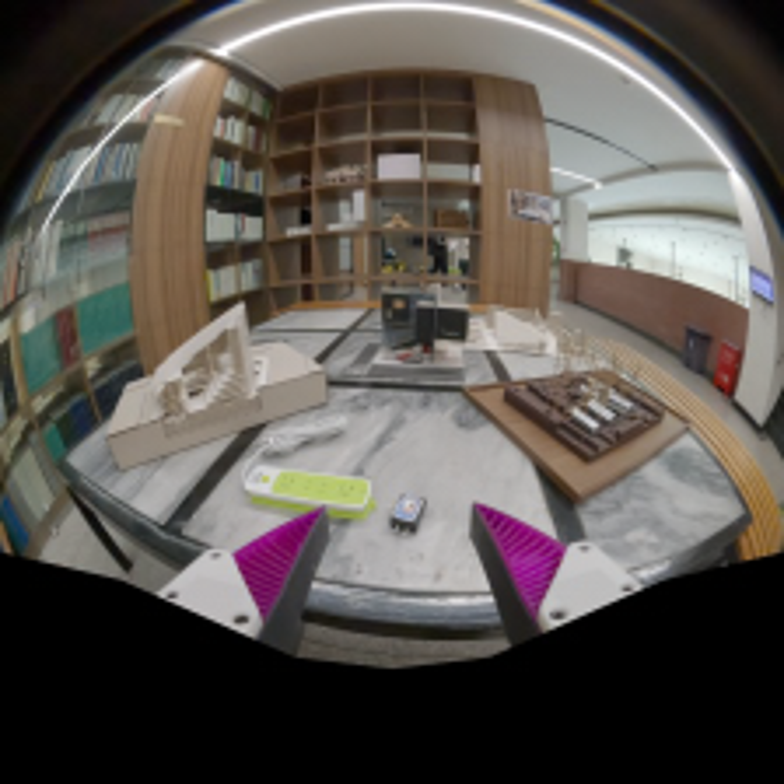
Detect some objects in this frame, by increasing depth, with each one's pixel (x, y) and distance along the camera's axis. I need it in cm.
1. small black electronic device: [407, 512], 39.7 cm
2. green white power strip: [267, 484], 43.2 cm
3. brown wooden board: [579, 477], 45.7 cm
4. dark brown architectural model: [593, 414], 58.0 cm
5. white architectural model: [215, 383], 59.7 cm
6. small black electronic device: [425, 309], 88.4 cm
7. small black electronic device: [453, 323], 88.7 cm
8. white architectural model: [505, 327], 128.2 cm

